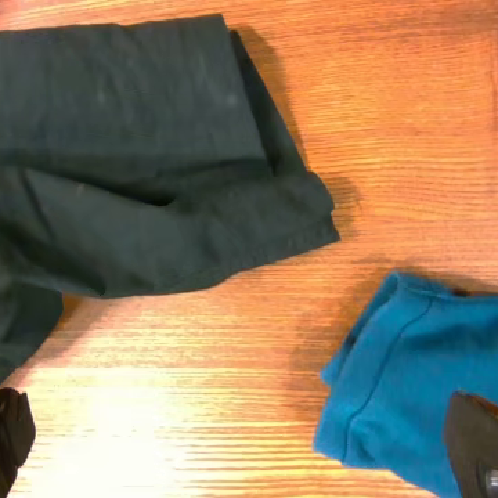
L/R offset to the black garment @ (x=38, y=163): 120 mm to the left
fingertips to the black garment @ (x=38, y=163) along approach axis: 189 mm
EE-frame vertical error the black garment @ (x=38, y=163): 6 mm up
